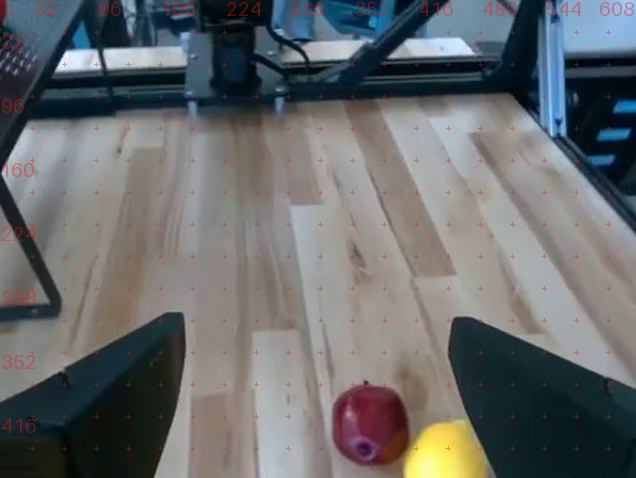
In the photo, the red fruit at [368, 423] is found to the right of the gripper.
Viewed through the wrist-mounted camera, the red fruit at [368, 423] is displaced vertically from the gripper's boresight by 0.120 m down.
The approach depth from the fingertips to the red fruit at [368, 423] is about 0.122 m.
